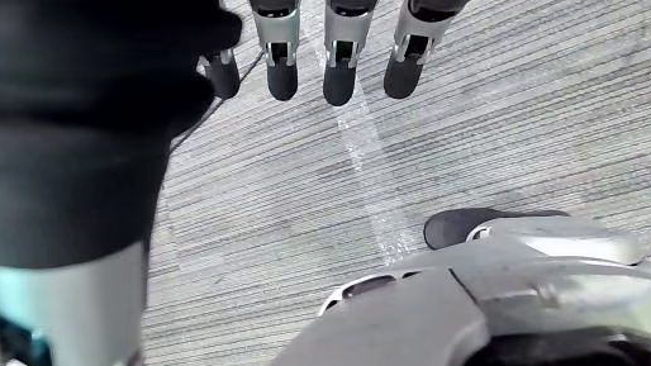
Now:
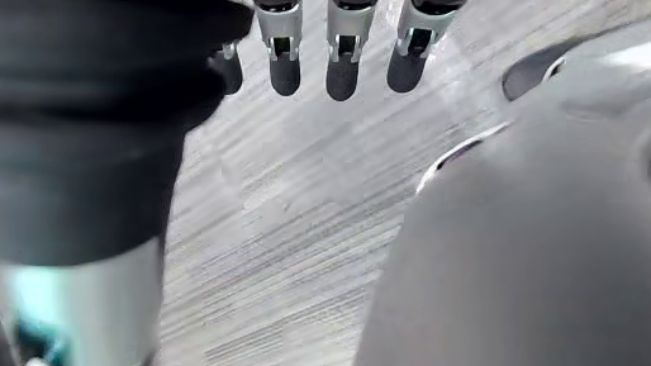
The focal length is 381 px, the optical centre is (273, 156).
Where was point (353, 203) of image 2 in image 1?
[278, 295]
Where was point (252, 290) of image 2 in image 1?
[169, 349]
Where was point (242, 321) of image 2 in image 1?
out of view
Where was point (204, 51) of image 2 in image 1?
on the gripper
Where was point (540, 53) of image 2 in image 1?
[460, 213]
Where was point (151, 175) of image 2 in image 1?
on the gripper
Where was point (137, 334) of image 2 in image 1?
on the gripper
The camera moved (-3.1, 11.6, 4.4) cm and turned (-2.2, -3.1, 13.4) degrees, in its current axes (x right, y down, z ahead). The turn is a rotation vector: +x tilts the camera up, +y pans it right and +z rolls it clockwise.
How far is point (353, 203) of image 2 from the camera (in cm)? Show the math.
Same point in image 1: (278, 295)
Lens distortion: small
With the camera's turn undone = (278, 295) rotated by (2.2, 3.1, -13.4) degrees = (328, 272)
Shift in y = 272 - 203 = 69 px
Pixels from centre = 272 - 156 = 116 px
Depth = (focal length · move down - pixels from centre · move ahead) / shift = (381 · 11.6 - 116 · 4.4) / 69 = (4419.6 - 510.4) / 69 = 3909.2 / 69 = 56.7 cm
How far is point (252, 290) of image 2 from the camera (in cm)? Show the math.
Same point in image 1: (169, 349)
Lens distortion: small
With the camera's turn undone = (169, 349) rotated by (2.2, 3.1, -13.4) degrees = (237, 345)
Shift in y = 345 - 290 = 55 px
Pixels from centre = 345 - 156 = 189 px
Depth = (focal length · move down - pixels from centre · move ahead) / shift = (381 · 11.6 - 189 · 4.4) / 55 = (4419.6 - 831.6) / 55 = 3588 / 55 = 65.2 cm
